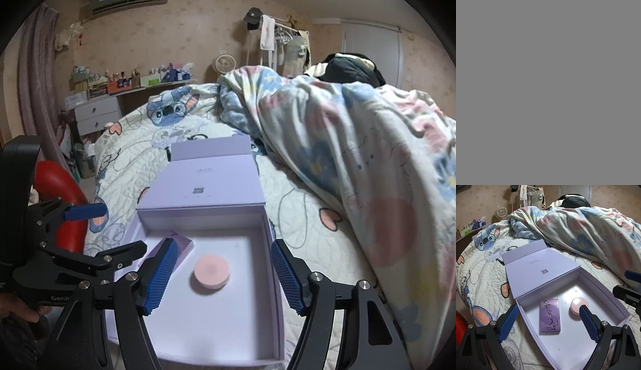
**Question:** Compare the depth of the lid at (211, 182) and the pink compact at (212, 273). Which is farther?
**Answer:** The lid.

**Question:** Compare the depth of the duvet at (356, 147) and the spot at (192, 311). Which is farther?
**Answer:** The duvet at (356, 147).

**Question:** Compare the depth of the spot at (259, 220) and the spot at (147, 180). Which is farther?
**Answer:** The spot at (147, 180).

